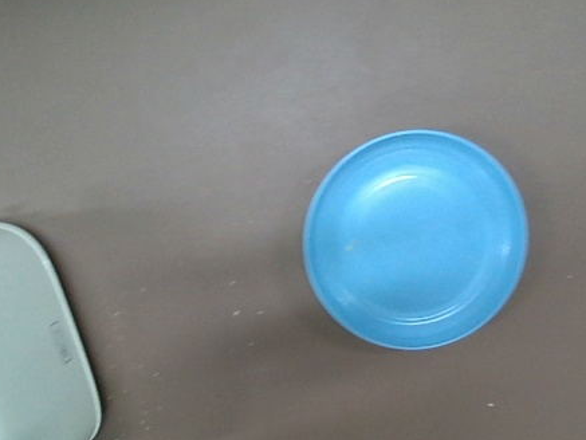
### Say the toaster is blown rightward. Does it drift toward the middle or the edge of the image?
the middle

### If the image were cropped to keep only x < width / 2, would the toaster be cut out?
no

